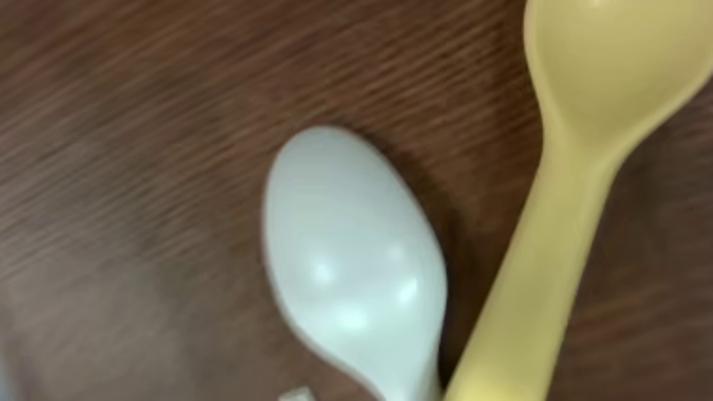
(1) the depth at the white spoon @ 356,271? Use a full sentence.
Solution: The white spoon @ 356,271 is at a depth of 11.9 cm.
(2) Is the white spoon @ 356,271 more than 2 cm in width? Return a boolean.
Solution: True
